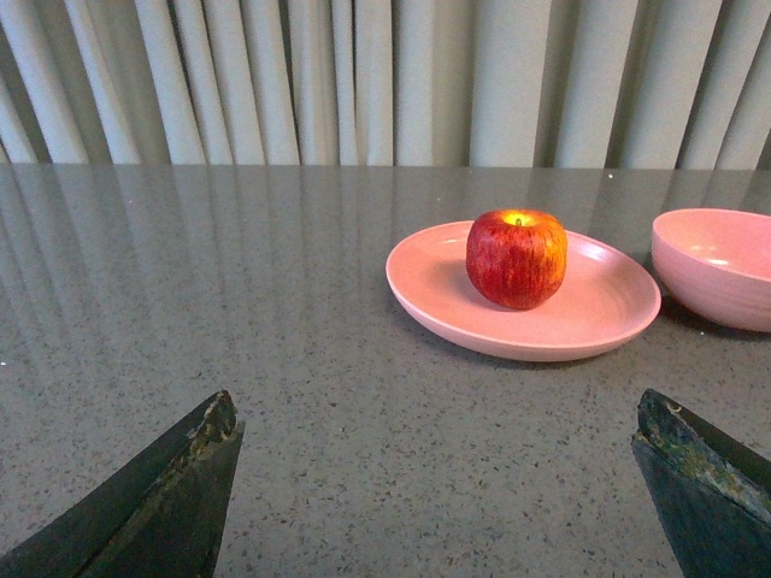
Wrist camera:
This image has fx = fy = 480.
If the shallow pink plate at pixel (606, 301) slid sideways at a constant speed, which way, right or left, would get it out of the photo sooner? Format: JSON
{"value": "right"}
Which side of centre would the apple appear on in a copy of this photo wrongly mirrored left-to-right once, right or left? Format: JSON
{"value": "left"}
